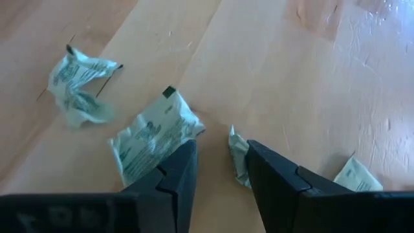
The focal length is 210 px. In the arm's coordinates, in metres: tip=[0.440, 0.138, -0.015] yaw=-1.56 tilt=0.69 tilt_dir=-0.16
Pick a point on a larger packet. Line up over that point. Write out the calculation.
Larger packet: at (152, 139)
Going straight down, the gripper lands at: (224, 152)
Offset right in the picture ≈ -0.037 m
Offset up in the picture ≈ 0.004 m
Picture right, in the arm's axes = (cos(yaw), sin(yaw)) = (cos(-1.56), sin(-1.56)) = (0.011, -1.000)
Picture up, in the arm's axes = (-sin(yaw), cos(yaw)) = (1.000, 0.011)
Move = offset right × picture right + offset up × picture up = -0.037 × (0.011, -1.000) + 0.004 × (1.000, 0.011) = (0.004, 0.037) m
Goal = tip + move = (0.440, 0.138) + (0.004, 0.037) = (0.444, 0.175) m
Length of the move = √(0.004² + 0.037²) = 0.037 m
Already lined up (within 0.02 m)? 0.037 ≥ 0.02, so no
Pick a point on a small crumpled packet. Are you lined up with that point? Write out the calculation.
Small crumpled packet: at (239, 156)
Going straight down, the gripper lands at: (224, 152)
Offset right in the picture ≈ 0.007 m
Offset up in the picture ≈ -0.002 m
Picture right, in the arm's axes = (cos(yaw), sin(yaw)) = (cos(-1.56), sin(-1.56)) = (0.011, -1.000)
Picture up, in the arm's axes = (-sin(yaw), cos(yaw)) = (1.000, 0.011)
Move = offset right × picture right + offset up × picture up = 0.007 × (0.011, -1.000) + (-0.002) × (1.000, 0.011) = (-0.002, -0.007) m
Goal = tip + move = (0.440, 0.138) + (-0.002, -0.007) = (0.438, 0.131) m
Length of the move = √((-0.002)² + (-0.007)²) = 0.007 m
Lined up (within 0.02 m)? 0.007 < 0.02, so yes
